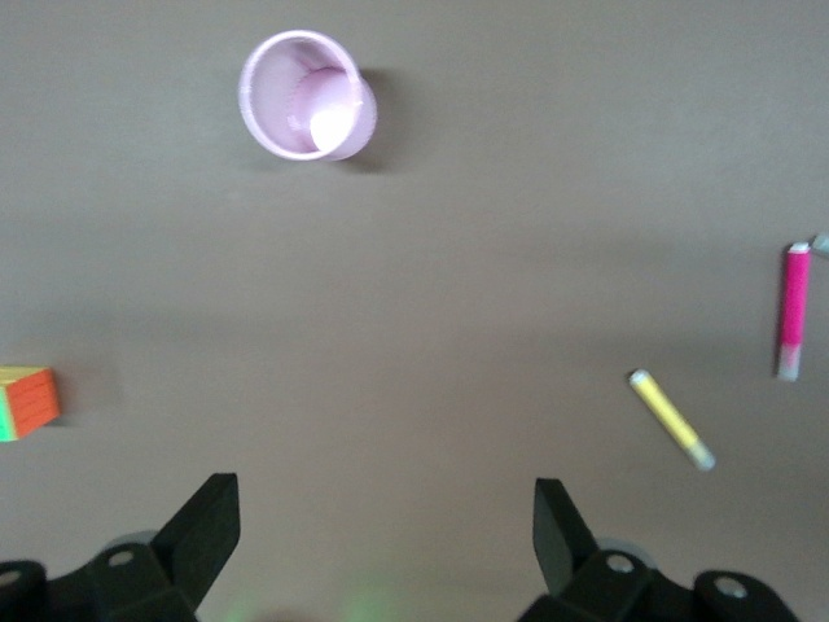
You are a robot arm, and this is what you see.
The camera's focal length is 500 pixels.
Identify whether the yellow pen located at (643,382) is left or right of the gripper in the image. right
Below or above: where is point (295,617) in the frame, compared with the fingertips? below
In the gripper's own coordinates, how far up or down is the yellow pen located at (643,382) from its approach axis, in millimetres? 34mm down
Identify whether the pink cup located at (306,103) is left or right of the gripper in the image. left
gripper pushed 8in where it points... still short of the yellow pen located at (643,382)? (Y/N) Y
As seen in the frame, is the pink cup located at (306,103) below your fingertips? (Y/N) N
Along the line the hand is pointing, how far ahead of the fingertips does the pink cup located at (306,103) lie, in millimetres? 314mm
